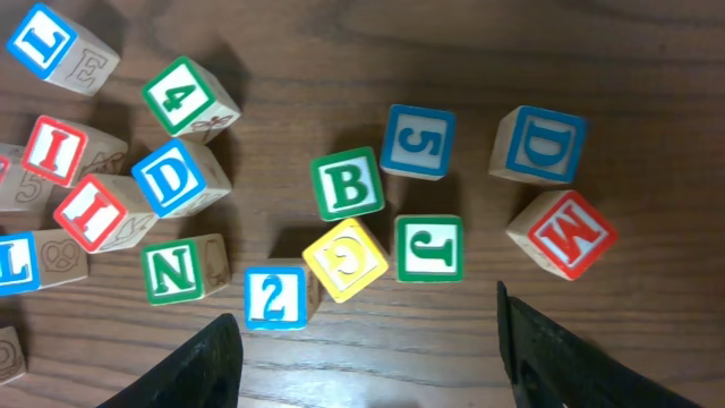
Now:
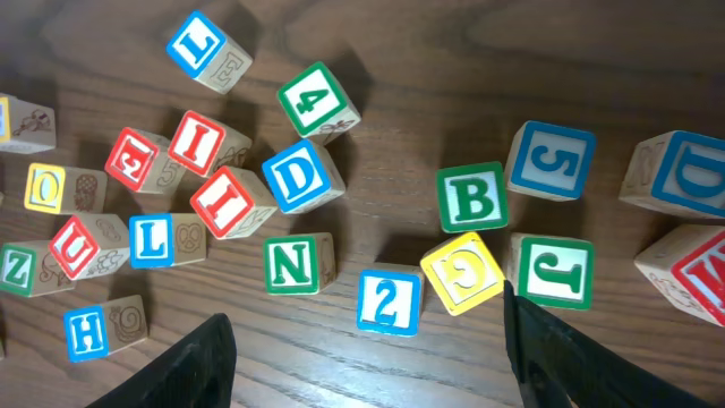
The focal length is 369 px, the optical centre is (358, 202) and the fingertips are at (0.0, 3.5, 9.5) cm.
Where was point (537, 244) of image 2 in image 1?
[411, 223]
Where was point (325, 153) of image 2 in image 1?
[204, 152]
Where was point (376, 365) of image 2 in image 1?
[279, 362]
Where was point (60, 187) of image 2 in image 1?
out of view
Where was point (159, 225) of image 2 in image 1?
[20, 245]
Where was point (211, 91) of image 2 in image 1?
[72, 92]
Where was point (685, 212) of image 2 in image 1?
[538, 180]
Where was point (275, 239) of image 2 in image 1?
[153, 247]
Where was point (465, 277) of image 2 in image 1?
[347, 263]
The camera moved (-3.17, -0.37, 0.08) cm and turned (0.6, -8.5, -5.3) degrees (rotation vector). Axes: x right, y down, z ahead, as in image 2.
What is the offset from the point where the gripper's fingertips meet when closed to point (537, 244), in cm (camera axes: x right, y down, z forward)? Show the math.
Same point in image 1: (411, 223)
Lens distortion: small
Corrected for the turn = (411, 223) rotated by (-0.6, 8.5, 5.3) degrees = (466, 235)
Disparity in x = 466 − 537 = -71 px
Pixels from centre = 466 − 358 = 108 px
Depth = (focal length × move right − pixels from centre × move ahead) / disparity = (369 × (-3.17) − 108 × 0.08) / (-71) = (-1169.73 − 8.64) / (-71) = -1178.37 / (-71) = 16.6 cm
Right of the camera = (x − centre x) × depth / focal length = (537 − 358) × 16.6 / 369 = 8.1 cm
Down from the camera = (y − centre y) × depth / focal length = (244 − 202) × 16.6 / 369 = 1.9 cm
From the fingertips = (right, down, depth) − fingertips = (8.1, 1.9, 16.6) − (0.0, 3.5, 9.5) = (8.1, -1.6, 7.1) cm
Is that point where the fingertips would close? no
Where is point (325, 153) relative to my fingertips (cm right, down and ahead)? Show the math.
Same point in image 1: (204, 152)
Lens distortion: small
Corrected for the turn = (204, 152) rotated by (-0.6, 8.5, 5.3) degrees = (270, 147)
Disparity in x = 270 − 325 = -55 px
Pixels from centre = 270 − 358 = -88 px
Depth = (focal length × move right − pixels from centre × move ahead) / disparity = (369 × (-3.17) − (-88) × 0.08) / (-55) = (-1169.73 − (-7.04)) / (-55) = -1162.69 / (-55) = 21.1 cm
Right of the camera = (x − centre x) × depth / focal length = (325 − 358) × 21.1 / 369 = -1.9 cm
Down from the camera = (y − centre y) × depth / focal length = (153 − 202) × 21.1 / 369 = -2.8 cm
From the fingertips = (right, down, depth) − fingertips = (-1.9, -2.8, 21.1) − (0.0, 3.5, 9.5) = (-1.9, -6.3, 11.6) cm
Is that point where the fingertips would close? no
